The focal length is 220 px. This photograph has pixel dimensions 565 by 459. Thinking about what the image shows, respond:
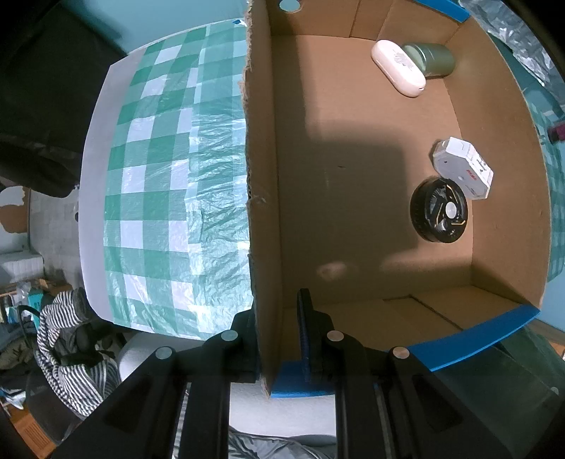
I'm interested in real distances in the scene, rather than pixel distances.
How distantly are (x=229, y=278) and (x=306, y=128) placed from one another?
0.147 m

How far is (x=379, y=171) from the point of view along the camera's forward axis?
17.0cm

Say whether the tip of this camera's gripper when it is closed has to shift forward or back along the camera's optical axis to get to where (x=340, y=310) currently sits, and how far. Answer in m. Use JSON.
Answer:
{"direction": "forward", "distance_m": 0.032}

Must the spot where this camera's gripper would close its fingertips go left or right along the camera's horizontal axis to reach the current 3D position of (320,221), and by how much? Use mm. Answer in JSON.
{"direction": "right", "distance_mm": 33}

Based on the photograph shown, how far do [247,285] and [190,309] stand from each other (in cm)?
6.4

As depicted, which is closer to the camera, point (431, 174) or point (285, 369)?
point (285, 369)

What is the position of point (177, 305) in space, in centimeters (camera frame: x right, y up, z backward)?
(-10.1, -6.6, -18.8)

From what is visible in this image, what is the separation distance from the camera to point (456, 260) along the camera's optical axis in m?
0.170

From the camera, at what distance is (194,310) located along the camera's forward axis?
187 mm

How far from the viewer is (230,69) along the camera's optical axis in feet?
0.560

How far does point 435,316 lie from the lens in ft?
0.420

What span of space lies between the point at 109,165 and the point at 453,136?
0.392 meters

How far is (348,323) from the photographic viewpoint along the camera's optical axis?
140mm

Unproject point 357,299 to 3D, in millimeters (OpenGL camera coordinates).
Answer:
(68, -55, -178)

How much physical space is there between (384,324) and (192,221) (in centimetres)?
17.6

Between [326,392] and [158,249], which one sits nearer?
[326,392]

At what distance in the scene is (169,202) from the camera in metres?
0.182

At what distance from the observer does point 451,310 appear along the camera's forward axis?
128mm

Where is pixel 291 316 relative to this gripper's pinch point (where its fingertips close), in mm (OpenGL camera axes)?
(9, -26, -31)

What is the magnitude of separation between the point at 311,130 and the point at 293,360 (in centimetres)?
17.3

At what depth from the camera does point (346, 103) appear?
167 millimetres

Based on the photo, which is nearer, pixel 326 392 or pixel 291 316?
pixel 326 392

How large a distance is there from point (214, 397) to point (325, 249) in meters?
0.145

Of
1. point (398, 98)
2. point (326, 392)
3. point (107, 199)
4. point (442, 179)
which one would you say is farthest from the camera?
point (107, 199)

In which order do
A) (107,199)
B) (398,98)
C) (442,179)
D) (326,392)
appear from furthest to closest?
(107,199) > (398,98) > (442,179) > (326,392)

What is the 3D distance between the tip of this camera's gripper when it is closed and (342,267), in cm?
7.1

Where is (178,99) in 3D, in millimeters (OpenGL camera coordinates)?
(-107, 146, -175)
